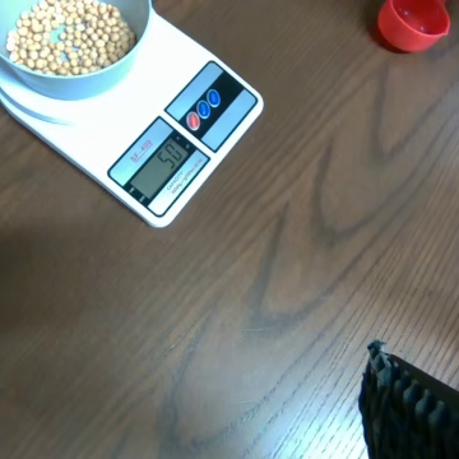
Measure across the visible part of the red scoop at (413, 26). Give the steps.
Actual size: about 6.8 cm
Edge pixels: (376, 26), (450, 26)
Size in pixels = 450 - 376 = 74 px
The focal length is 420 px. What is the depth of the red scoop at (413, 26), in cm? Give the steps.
Depth = focal length * actual size / size in pixels = 420 * 6.8 / 74 = 38.6 cm
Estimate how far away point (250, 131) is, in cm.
37.1
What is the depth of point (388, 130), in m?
0.390
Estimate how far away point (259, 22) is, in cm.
40.7
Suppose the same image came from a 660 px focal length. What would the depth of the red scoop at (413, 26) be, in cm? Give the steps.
Depth = focal length * actual size / size in pixels = 660 * 6.8 / 74 = 60.6 cm
